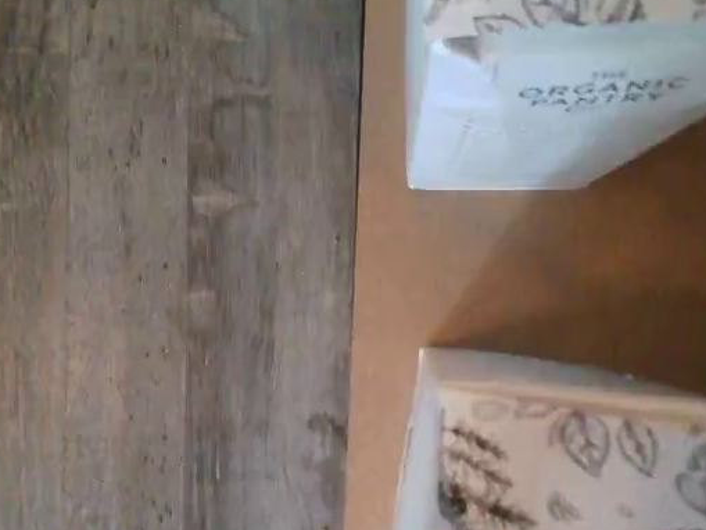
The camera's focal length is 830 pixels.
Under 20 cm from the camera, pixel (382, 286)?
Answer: No.
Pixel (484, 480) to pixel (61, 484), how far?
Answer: ~30.8 cm.
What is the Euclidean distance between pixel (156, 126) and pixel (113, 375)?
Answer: ~11.6 cm.
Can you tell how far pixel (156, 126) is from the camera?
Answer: ~39.3 cm.
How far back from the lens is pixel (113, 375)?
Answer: ~38.9 cm.
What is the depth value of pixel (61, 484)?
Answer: ~38.7 cm.
